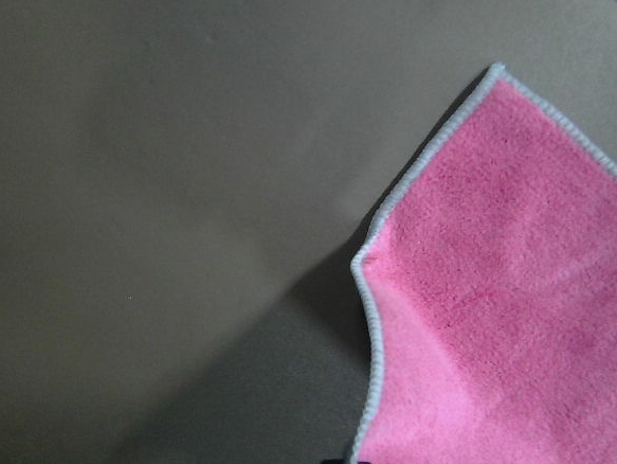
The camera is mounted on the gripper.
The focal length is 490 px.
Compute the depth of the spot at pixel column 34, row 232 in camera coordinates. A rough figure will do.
The depth is 0.23 m.
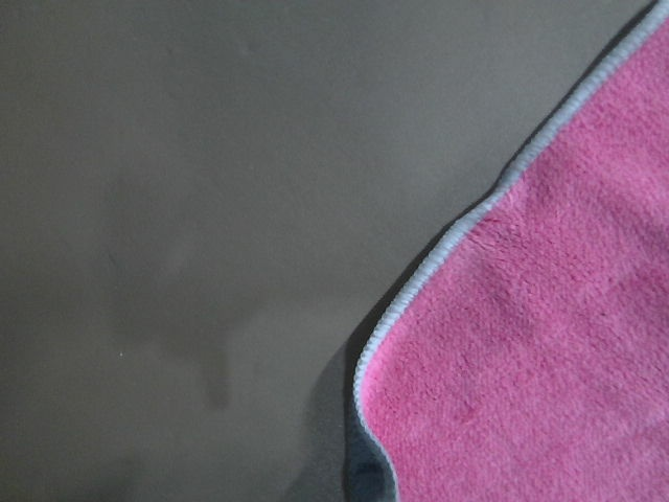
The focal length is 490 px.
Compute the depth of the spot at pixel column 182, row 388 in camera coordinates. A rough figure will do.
The depth is 0.19 m.
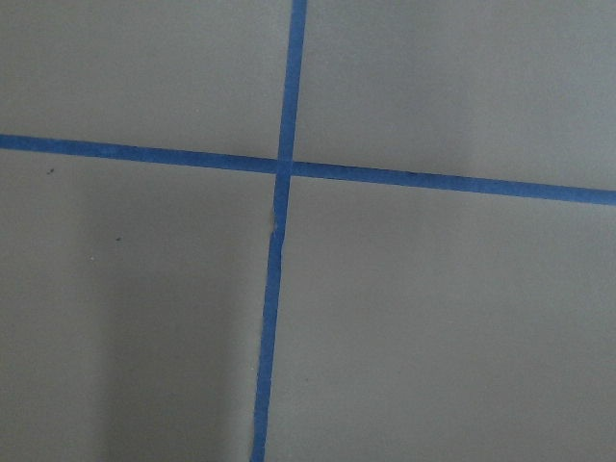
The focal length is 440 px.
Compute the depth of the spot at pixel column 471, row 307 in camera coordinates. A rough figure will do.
The depth is 0.32 m.
